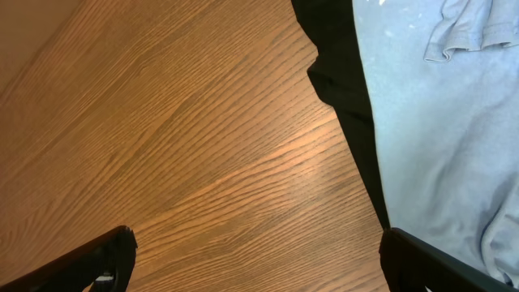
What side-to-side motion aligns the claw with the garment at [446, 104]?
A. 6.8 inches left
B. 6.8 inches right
B. 6.8 inches right
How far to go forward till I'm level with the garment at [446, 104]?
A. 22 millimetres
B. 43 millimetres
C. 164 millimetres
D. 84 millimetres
C. 164 millimetres
